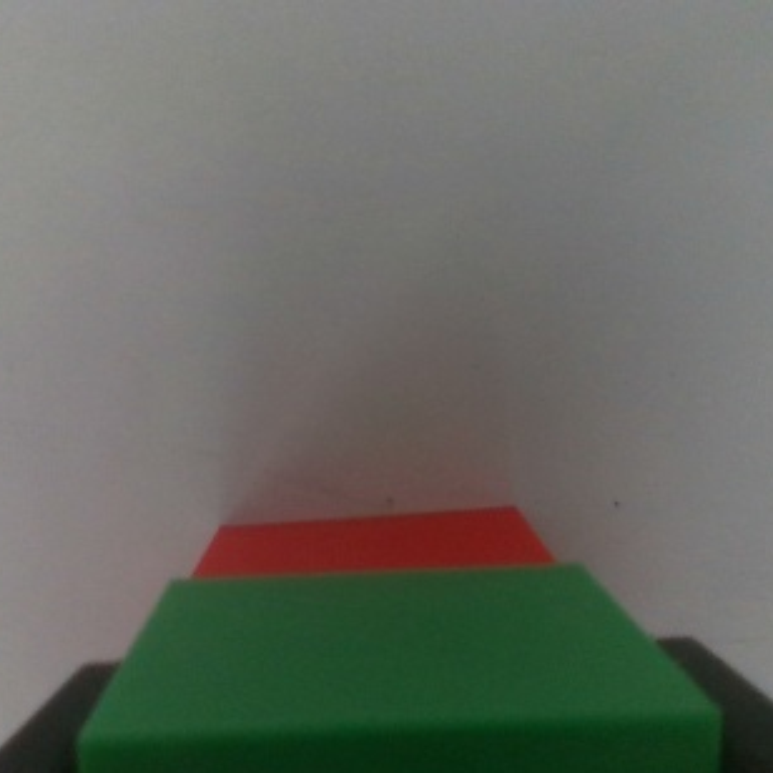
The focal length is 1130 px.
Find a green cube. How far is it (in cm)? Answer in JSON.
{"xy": [410, 736], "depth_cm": 9.4}
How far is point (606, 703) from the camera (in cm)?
10.0
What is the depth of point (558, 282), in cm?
17.5
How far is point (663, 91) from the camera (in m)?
0.172
